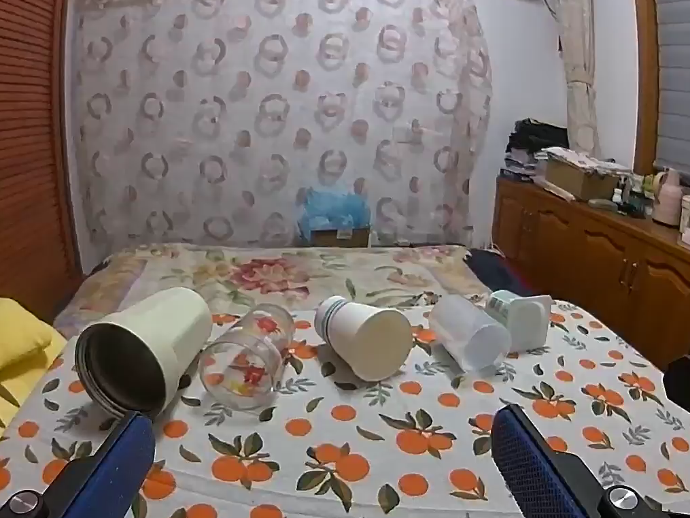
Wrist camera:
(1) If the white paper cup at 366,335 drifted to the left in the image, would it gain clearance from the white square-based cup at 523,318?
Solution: Yes.
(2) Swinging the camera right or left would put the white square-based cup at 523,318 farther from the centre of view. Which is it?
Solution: Left.
